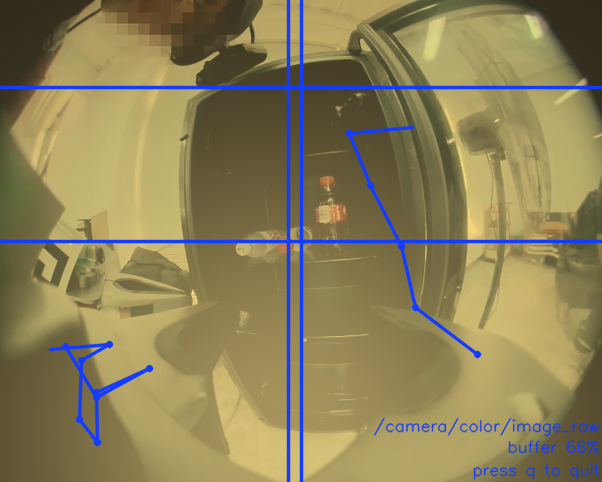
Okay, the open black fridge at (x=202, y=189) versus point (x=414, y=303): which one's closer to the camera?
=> Point (x=414, y=303), I think.
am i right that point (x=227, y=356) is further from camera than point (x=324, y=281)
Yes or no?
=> no
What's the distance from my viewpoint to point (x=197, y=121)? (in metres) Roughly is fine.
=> About 0.20 m.
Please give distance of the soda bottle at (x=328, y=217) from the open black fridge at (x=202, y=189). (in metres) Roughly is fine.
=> Approximately 0.25 m.
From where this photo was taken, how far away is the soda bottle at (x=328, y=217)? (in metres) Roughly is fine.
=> About 0.27 m from the camera.
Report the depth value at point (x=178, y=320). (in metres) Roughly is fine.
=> The depth is 0.05 m.
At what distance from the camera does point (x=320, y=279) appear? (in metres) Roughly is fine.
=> Its depth is about 0.47 m.
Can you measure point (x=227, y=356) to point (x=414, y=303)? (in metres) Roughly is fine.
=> Estimated: 0.40 m.
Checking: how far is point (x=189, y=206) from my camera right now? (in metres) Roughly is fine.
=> That's 0.21 m.
